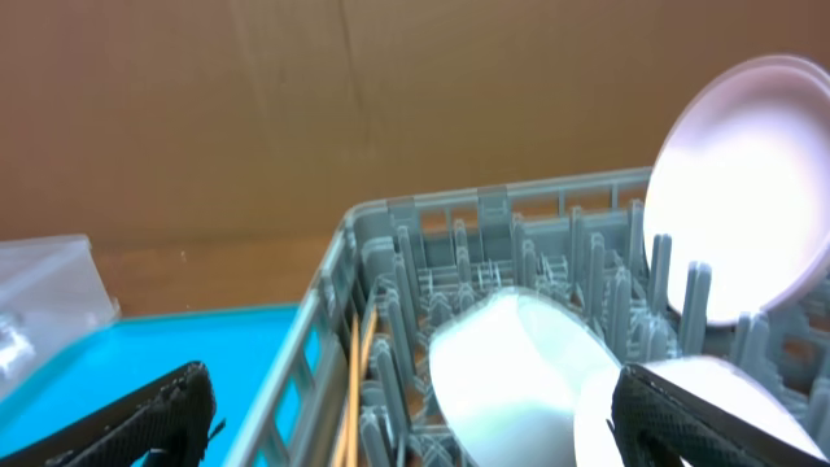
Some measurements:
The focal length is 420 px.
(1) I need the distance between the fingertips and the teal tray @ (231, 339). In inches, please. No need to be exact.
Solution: 16 inches
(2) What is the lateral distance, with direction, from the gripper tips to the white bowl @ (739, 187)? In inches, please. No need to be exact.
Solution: 10 inches right
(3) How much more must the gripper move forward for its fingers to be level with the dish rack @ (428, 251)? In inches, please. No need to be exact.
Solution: 13 inches
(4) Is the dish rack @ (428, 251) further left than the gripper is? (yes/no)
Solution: no
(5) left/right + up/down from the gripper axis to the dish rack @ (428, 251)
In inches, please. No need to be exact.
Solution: 1 inch right; 5 inches down
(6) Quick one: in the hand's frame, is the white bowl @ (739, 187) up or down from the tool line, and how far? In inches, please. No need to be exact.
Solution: 1 inch down
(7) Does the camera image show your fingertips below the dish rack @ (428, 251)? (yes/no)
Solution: yes
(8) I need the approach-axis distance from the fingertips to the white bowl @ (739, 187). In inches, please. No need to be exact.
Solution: 9 inches
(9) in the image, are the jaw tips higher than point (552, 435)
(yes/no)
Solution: yes
